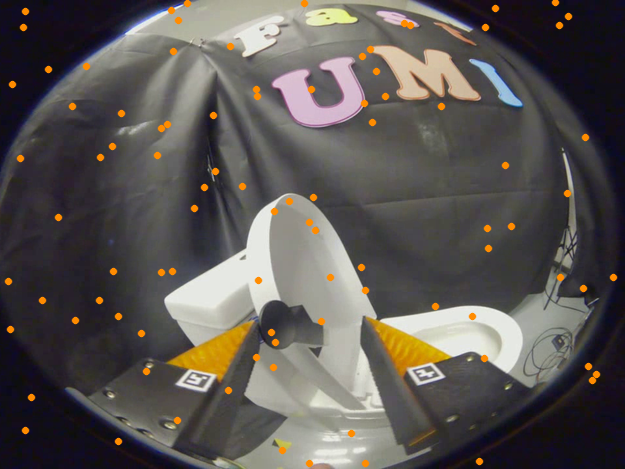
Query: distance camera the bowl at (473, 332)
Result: 34.4 cm.
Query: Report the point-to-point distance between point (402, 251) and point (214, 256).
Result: 62.8 cm.
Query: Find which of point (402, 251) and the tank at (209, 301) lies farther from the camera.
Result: Point (402, 251).
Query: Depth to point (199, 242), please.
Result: 58.3 cm.
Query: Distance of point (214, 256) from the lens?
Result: 62.6 cm.
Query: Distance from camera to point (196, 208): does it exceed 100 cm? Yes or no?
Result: No.
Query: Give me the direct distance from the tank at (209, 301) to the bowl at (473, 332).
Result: 54.7 cm.
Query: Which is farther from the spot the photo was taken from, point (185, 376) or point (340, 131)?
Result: Point (340, 131).
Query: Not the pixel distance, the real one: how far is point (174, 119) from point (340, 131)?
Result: 55.5 cm.
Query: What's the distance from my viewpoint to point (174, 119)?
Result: 47.7 cm.
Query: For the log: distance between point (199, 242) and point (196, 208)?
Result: 12.2 cm.
